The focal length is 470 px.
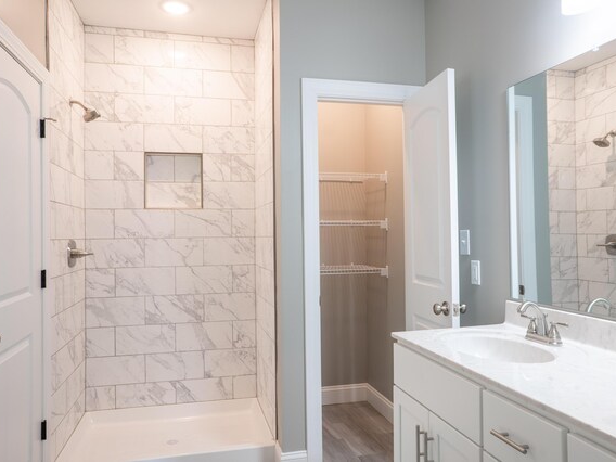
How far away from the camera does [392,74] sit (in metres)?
2.69

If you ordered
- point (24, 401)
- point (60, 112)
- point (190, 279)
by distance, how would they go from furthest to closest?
point (190, 279) → point (60, 112) → point (24, 401)

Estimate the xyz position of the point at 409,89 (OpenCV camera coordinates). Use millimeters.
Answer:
(588, -821, 2692)

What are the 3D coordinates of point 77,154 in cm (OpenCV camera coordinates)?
(-146, -49, 299)

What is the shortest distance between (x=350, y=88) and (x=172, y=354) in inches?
85.5

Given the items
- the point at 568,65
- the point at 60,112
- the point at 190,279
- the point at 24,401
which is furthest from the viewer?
the point at 190,279

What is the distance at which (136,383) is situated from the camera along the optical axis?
3.25 meters

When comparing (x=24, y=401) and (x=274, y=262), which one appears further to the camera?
(x=274, y=262)

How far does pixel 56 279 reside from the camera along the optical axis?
99.7 inches

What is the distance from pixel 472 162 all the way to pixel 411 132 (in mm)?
395

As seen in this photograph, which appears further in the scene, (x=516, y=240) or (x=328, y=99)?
(x=328, y=99)

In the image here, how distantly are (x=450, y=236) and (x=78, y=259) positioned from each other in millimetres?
2310

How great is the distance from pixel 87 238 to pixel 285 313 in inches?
62.5

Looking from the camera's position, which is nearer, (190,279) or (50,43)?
(50,43)

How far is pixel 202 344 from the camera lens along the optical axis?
335 cm

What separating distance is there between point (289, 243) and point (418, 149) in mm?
850

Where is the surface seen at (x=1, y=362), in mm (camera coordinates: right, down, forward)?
(-1199, 516, 1843)

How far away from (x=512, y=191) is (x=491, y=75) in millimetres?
579

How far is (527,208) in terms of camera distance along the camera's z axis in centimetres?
192

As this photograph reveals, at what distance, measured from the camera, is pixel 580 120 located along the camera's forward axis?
5.51 ft

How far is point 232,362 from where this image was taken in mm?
3396

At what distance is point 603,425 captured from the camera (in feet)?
3.07

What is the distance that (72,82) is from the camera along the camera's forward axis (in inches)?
113
